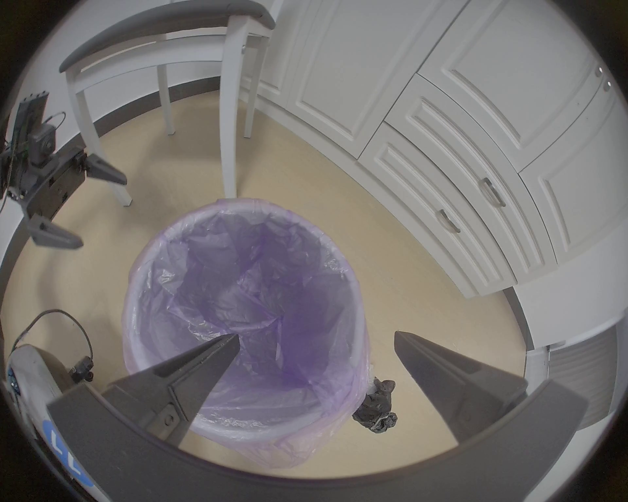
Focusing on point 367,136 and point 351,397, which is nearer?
point 351,397

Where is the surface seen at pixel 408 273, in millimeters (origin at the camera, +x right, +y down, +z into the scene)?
(333, 75, 550)

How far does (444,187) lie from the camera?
440 millimetres

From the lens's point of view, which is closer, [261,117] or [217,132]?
[217,132]

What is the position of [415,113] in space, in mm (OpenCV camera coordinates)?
(294, -399, 356)

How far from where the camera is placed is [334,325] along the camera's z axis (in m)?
0.169

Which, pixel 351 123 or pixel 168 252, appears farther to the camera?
pixel 351 123

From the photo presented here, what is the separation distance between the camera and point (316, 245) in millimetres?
190

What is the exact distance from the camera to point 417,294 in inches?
20.68

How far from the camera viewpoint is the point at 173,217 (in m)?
0.365

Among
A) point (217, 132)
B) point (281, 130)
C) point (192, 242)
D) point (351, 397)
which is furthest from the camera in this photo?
point (281, 130)

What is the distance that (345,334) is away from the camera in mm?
159

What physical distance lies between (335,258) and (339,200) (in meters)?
0.445

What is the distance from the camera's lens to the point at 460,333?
20.82 inches

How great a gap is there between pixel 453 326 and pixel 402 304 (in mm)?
319

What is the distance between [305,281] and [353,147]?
0.577 meters

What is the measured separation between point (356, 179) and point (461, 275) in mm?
611

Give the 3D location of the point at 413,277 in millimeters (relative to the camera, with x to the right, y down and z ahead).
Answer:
(357, 94, 549)

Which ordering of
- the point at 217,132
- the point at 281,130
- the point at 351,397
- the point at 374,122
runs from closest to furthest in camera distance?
the point at 351,397 → the point at 374,122 → the point at 217,132 → the point at 281,130

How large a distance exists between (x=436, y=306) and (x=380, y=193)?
48.5 cm

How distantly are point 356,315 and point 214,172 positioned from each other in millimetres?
563

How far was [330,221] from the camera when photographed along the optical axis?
1.727 ft

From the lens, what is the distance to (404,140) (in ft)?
1.422
